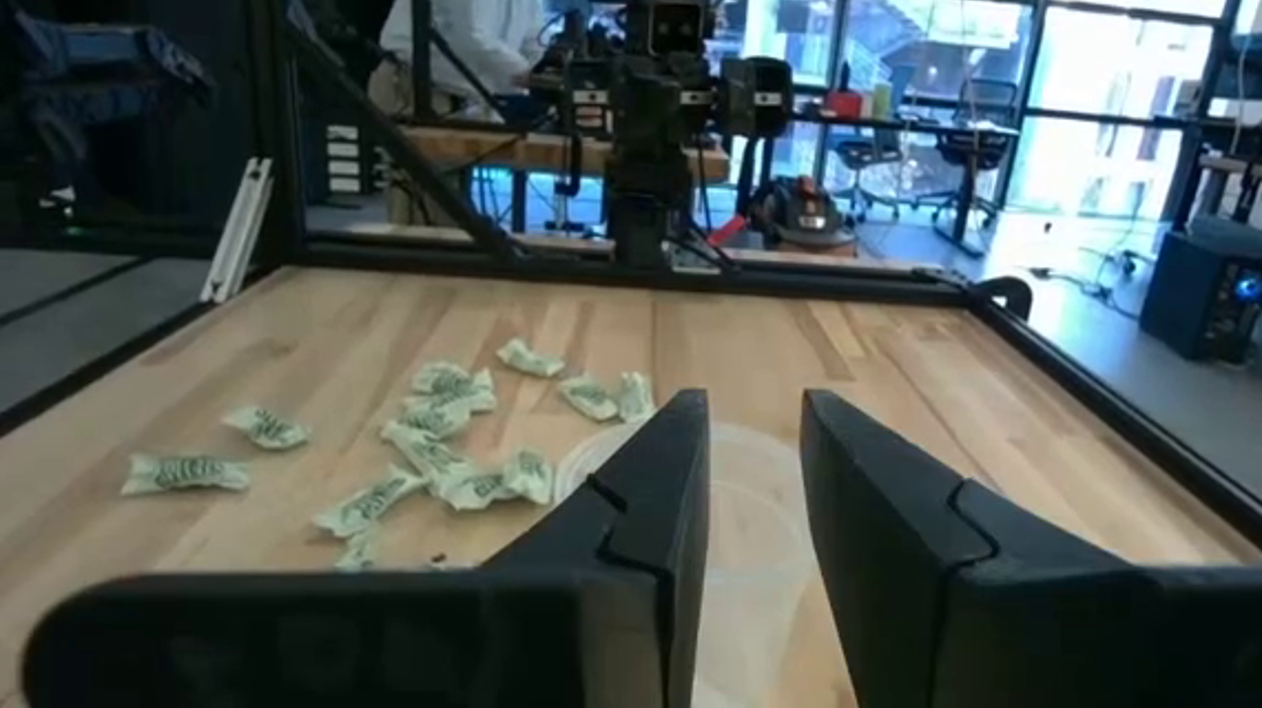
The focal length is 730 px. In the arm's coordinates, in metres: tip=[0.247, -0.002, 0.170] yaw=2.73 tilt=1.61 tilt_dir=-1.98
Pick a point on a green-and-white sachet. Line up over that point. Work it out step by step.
Green-and-white sachet: pixel (162, 474)
Spot straight below the gripper: below the picture
Gap right in the picture ≈ -0.284 m
Gap up in the picture ≈ 0.232 m
Picture right, in the arm's axes = (cos(yaw), sin(yaw)) = (cos(2.73), sin(2.73)) = (-0.916, 0.400)
Picture up, in the arm's axes = (-sin(yaw), cos(yaw)) = (-0.400, -0.916)
Move = gap right · picture right + gap up · picture up = -0.284 · (-0.916, 0.400) + 0.232 · (-0.400, -0.916) = (0.167, -0.326) m
Target = tip + move = (0.247, -0.002) + (0.167, -0.326) = (0.414, -0.328) m
Distance to move = √(0.167² + (-0.326)²) = 0.366 m
Lined up already (within 0.02 m)? 0.366 ≥ 0.02, so no
